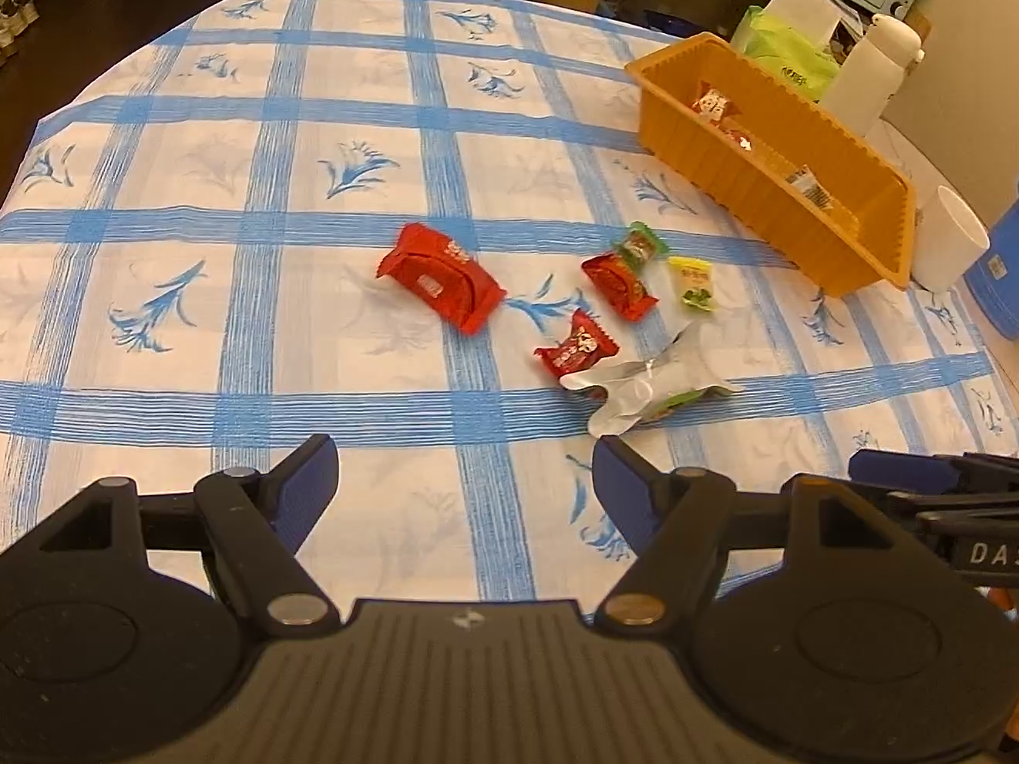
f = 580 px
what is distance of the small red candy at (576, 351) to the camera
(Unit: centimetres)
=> 28.9
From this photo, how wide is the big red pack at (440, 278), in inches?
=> 1.4
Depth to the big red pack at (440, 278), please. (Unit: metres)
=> 0.297
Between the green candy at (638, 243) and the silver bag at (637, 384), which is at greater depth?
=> green candy
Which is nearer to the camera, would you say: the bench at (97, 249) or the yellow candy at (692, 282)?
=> bench
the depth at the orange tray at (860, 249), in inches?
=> 13.2
